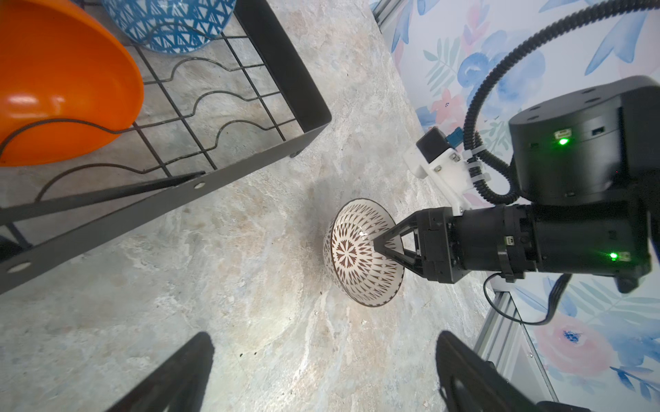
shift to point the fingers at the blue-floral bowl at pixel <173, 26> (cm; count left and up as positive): [15.2, 14.1]
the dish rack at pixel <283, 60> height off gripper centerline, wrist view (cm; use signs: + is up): 11.4
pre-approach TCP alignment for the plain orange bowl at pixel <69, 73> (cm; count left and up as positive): [16.5, 9.6]
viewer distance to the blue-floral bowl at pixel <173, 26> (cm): 23.8
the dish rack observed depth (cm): 26.4
